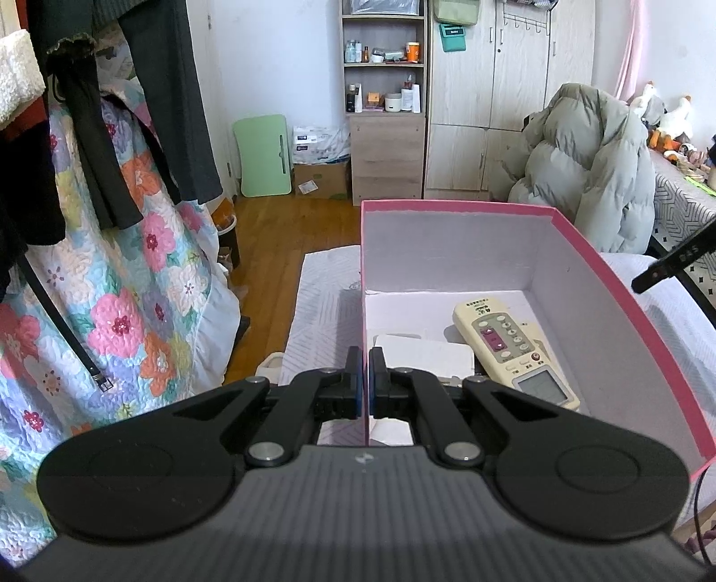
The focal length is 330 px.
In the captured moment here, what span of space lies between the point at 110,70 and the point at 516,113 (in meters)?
2.086

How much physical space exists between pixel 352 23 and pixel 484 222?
6.663 ft

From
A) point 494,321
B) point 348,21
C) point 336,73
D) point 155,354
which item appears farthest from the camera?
point 336,73

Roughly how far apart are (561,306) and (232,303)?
1.062m

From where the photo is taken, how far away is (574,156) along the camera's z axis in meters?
0.874

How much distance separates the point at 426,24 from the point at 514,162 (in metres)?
1.000

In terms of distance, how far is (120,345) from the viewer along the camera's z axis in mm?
579

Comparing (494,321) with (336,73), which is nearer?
(494,321)

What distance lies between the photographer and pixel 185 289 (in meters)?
0.934

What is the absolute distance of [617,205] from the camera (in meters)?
0.705

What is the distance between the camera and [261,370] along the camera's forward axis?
44.08 inches

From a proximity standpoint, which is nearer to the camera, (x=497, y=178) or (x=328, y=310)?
(x=328, y=310)

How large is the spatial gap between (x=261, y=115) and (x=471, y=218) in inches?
87.17

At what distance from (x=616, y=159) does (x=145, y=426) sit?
104.6 centimetres

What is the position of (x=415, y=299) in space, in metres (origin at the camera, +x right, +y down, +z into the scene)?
(0.060, 0.024, 0.363)

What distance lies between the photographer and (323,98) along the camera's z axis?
200.4 centimetres

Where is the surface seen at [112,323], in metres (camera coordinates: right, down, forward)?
(-0.524, 0.096, 0.556)

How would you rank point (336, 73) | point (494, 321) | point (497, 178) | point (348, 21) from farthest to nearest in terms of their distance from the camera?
point (336, 73) > point (348, 21) > point (497, 178) > point (494, 321)

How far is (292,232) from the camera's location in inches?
76.80

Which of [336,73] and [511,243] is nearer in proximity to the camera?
[511,243]

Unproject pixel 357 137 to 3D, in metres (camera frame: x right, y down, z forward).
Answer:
(-0.023, -0.852, 1.911)

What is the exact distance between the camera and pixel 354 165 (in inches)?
79.78

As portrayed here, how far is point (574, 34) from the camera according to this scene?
136.5 centimetres
